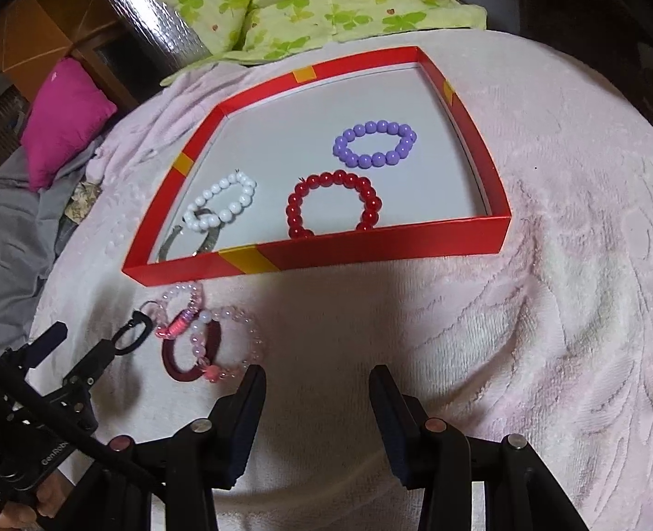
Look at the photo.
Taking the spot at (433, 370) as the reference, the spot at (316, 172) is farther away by 8.8 cm.
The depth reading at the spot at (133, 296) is 22.5 cm.
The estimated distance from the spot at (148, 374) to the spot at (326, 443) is 14.5 cm.
